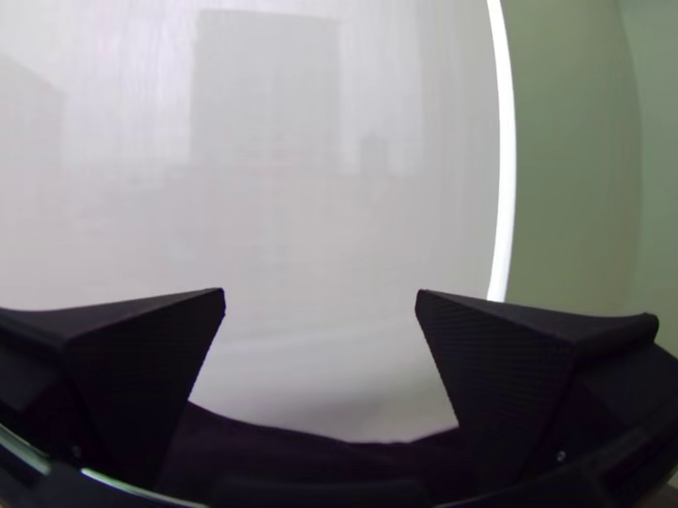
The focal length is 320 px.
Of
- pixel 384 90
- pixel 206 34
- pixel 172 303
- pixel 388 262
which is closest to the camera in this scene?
pixel 172 303

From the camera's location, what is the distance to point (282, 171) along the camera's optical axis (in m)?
0.319

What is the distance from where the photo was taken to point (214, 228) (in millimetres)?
307

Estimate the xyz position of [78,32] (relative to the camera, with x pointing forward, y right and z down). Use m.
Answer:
(0.194, -0.276, -0.225)

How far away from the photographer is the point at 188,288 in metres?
0.311

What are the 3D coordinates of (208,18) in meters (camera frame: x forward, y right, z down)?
(0.247, -0.134, -0.240)

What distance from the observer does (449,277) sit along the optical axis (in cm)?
43.5

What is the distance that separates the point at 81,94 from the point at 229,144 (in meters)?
0.176

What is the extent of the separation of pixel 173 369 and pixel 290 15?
0.351 meters

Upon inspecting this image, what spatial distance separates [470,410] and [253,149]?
0.295m

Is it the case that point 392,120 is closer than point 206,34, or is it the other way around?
point 206,34

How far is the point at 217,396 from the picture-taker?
355 mm

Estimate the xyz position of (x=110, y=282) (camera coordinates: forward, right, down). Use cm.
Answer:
(27.8, -23.8, 3.8)

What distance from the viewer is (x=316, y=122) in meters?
0.319

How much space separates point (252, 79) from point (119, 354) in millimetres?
305

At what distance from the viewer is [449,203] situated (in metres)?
0.406

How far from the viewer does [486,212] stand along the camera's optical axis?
43.8 centimetres

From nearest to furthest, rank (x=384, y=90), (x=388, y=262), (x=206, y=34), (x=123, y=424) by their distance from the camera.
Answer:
1. (x=123, y=424)
2. (x=206, y=34)
3. (x=384, y=90)
4. (x=388, y=262)

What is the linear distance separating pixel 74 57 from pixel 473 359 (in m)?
0.402

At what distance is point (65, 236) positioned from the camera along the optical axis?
24.8 centimetres

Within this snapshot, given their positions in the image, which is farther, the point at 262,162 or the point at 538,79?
the point at 538,79

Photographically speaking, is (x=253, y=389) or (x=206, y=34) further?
(x=253, y=389)

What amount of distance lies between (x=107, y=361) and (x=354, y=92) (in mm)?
346
